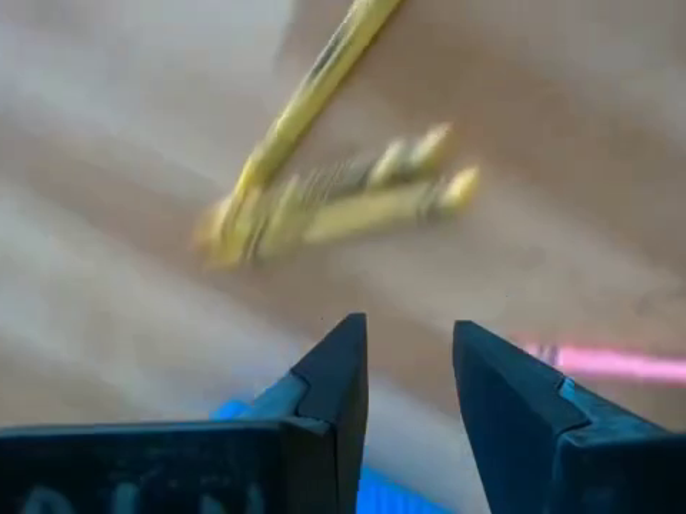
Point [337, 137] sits 0.143 m from the camera.
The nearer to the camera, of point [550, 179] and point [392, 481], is point [550, 179].
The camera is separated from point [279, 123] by 0.146 m.
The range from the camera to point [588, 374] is 0.162 m.
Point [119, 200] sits 0.178 m from the camera.
